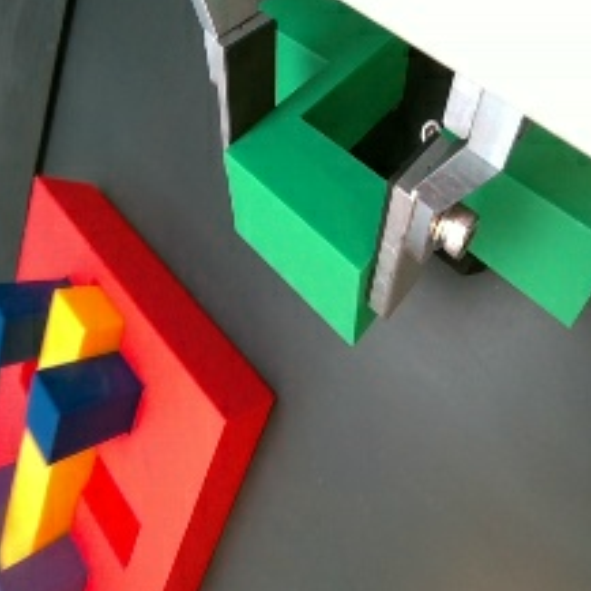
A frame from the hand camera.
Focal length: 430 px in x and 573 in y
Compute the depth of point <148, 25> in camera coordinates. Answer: about 33.7 cm
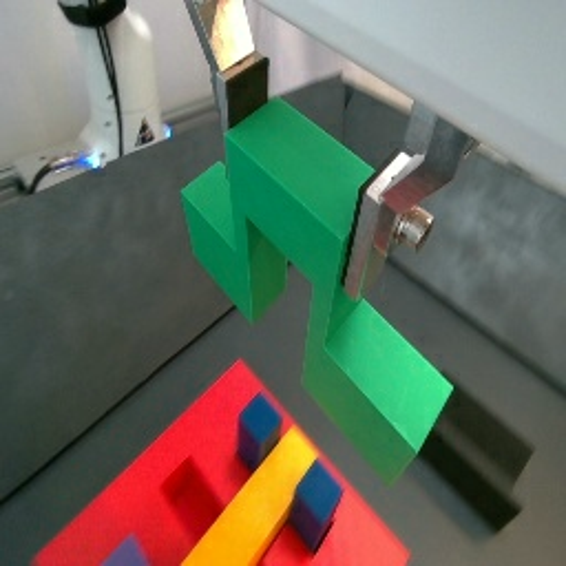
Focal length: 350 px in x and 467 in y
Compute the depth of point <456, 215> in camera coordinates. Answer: about 60.0 cm
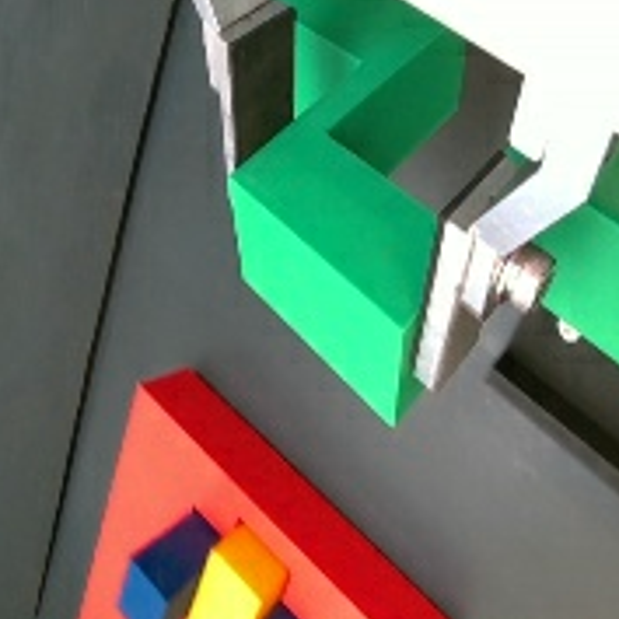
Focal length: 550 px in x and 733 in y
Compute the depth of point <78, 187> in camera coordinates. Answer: about 40.0 cm
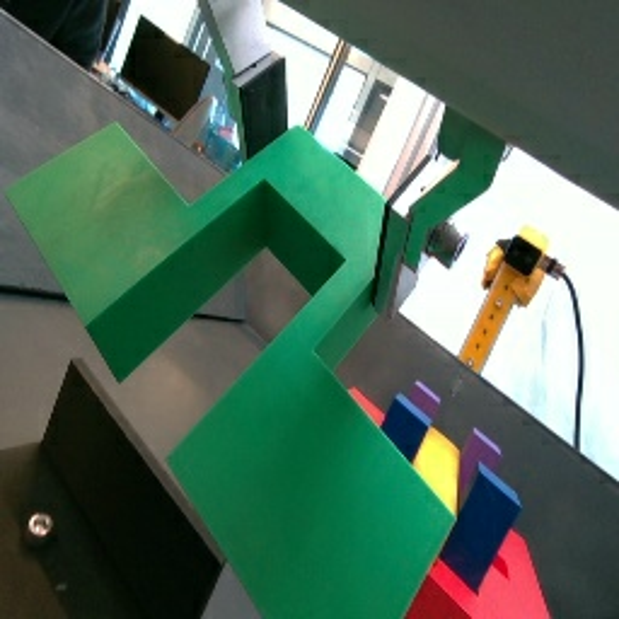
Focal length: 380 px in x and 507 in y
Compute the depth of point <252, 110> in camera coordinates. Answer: about 20.6 cm
